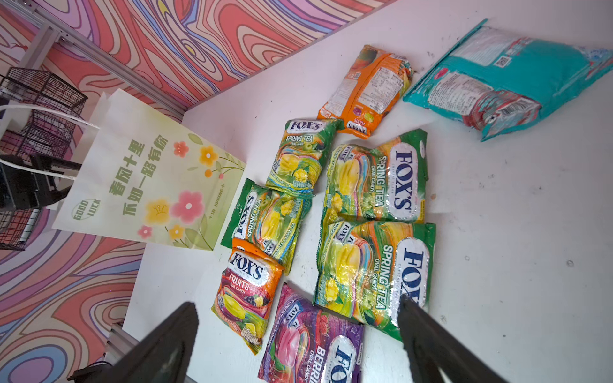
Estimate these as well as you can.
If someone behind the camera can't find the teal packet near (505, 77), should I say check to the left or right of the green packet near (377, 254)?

Right.

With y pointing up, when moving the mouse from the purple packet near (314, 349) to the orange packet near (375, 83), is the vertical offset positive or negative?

Positive.

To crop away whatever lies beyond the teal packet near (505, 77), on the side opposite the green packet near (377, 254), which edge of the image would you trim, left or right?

Right.

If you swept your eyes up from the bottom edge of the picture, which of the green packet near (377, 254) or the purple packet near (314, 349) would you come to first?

The purple packet.

